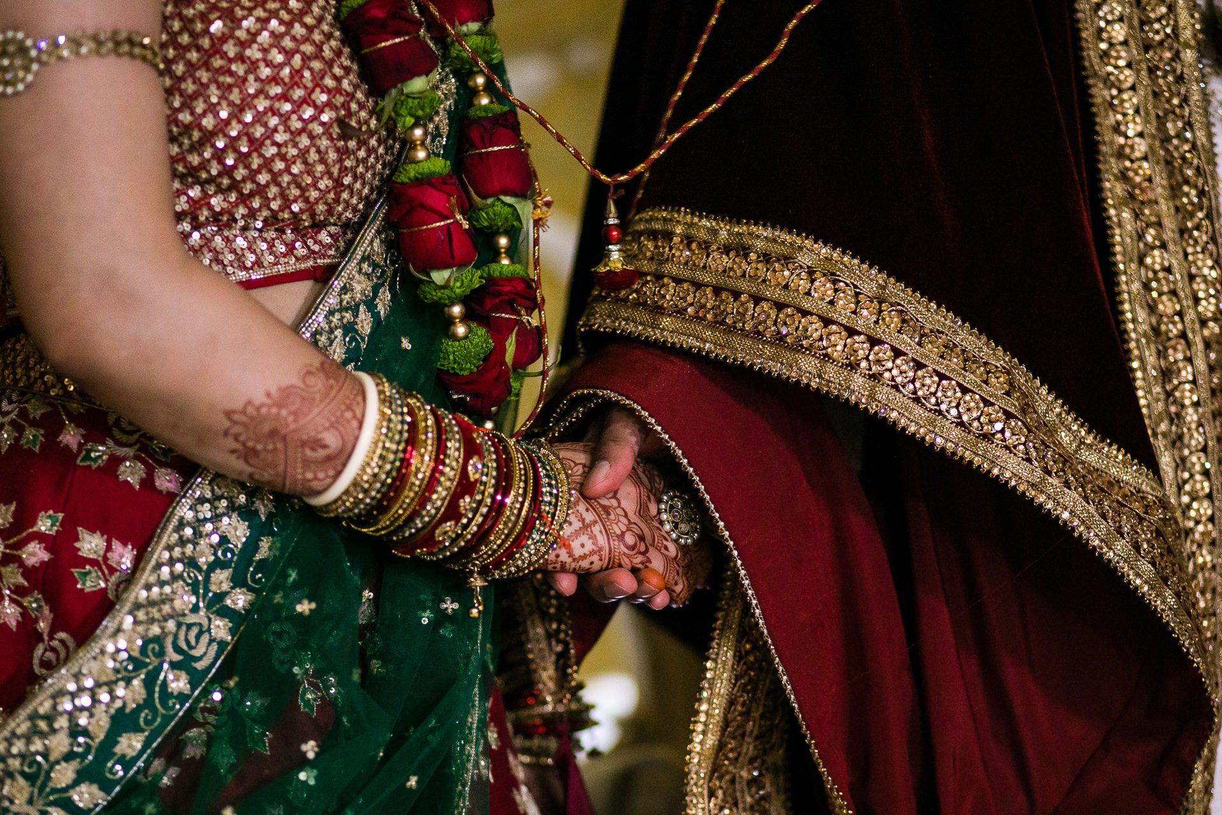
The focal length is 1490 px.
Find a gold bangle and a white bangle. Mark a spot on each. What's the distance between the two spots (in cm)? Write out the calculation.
Gold bangle: at (368, 462), depth ~ 67.9 cm
White bangle: at (356, 450), depth ~ 67.7 cm
Offset across the image ~ 0.8 cm
Depth offset = 67.9 - 67.7 = 0.2 cm
Straight-line distance = sqrt(offset across the image**2 + depth offset**2) = sqrt(0.8**2 + 0.2**2) = 0.8 cm
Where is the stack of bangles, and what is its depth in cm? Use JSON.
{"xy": [447, 489], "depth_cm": 70.6}
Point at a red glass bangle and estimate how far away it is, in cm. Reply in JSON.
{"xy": [455, 496], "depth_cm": 71.0}
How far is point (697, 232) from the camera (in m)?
0.825
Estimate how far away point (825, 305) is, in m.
0.781
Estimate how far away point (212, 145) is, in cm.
68.5
